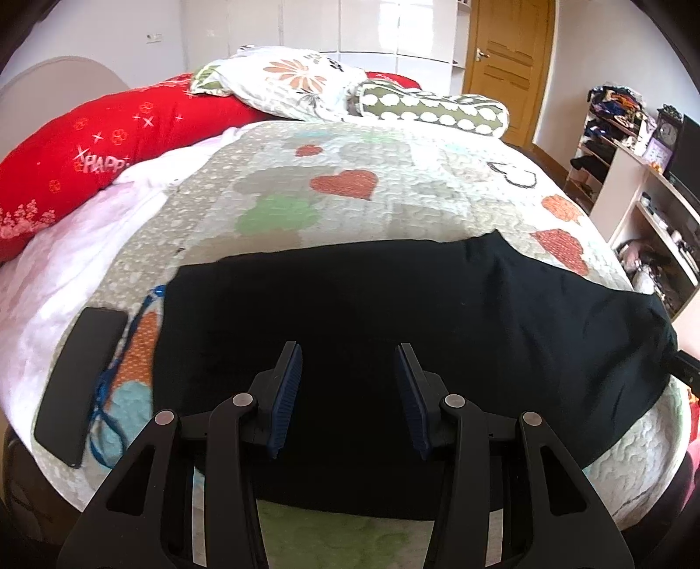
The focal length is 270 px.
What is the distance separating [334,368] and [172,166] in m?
0.517

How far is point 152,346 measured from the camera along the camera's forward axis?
0.173 meters

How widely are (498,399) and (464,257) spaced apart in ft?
0.402

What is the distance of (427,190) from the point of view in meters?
0.335

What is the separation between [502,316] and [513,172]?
376 millimetres

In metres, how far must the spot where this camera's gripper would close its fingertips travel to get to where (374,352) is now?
0.035

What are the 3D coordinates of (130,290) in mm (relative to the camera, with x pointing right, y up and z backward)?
(-222, -6, -212)

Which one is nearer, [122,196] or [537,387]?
[537,387]

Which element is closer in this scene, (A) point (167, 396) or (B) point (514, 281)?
(A) point (167, 396)

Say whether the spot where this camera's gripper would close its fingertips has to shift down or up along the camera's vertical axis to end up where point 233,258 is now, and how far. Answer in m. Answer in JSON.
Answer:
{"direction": "up", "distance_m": 0.054}

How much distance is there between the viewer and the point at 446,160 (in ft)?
1.329

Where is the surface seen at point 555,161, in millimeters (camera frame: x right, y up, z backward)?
(2124, 1261, -1909)

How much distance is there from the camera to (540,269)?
21.6 centimetres

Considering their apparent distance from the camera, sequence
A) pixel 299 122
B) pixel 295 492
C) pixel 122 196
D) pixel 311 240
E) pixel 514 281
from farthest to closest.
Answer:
pixel 299 122, pixel 122 196, pixel 311 240, pixel 514 281, pixel 295 492

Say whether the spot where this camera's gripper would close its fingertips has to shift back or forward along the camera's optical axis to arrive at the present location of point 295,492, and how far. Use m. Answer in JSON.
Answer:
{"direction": "back", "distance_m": 0.025}

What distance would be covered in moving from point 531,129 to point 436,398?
11.302 ft

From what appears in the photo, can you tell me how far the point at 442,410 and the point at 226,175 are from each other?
0.422m

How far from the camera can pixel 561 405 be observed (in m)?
0.127

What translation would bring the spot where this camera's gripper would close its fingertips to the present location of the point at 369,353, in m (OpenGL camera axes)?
(0.014, -0.007, -0.029)

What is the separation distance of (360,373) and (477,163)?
434 millimetres

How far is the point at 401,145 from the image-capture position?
42.9 centimetres

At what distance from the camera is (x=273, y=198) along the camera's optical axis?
316mm

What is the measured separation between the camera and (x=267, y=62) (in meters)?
0.488

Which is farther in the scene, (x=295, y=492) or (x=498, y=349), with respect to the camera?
(x=498, y=349)

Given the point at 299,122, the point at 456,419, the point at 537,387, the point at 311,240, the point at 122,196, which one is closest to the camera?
the point at 456,419

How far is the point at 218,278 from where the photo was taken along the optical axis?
0.558ft

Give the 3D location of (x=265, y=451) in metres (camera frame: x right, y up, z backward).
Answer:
(-0.023, -0.046, -0.063)
